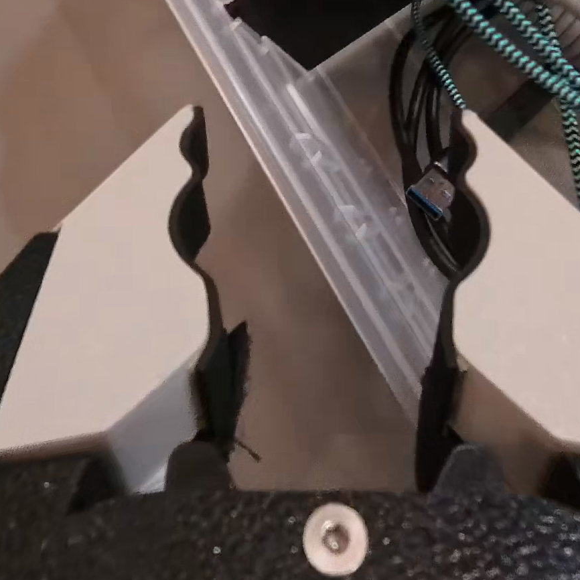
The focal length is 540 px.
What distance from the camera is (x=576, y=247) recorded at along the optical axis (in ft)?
0.282

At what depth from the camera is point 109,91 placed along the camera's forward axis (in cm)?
23.9

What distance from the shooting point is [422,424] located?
205 mm

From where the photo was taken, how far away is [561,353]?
0.073 meters

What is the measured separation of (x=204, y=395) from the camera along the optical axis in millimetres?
78

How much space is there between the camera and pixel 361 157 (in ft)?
0.691

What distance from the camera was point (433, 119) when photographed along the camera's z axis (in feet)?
0.624

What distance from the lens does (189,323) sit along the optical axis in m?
0.079
